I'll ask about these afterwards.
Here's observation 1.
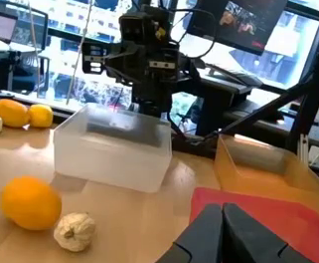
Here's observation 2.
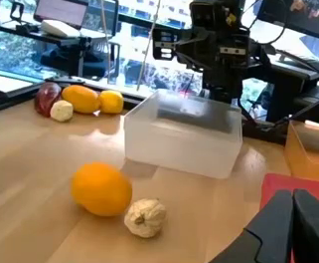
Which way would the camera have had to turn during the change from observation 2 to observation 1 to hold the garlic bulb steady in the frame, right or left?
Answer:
left
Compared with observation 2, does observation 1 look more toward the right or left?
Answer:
right
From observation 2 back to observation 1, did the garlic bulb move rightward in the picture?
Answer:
no
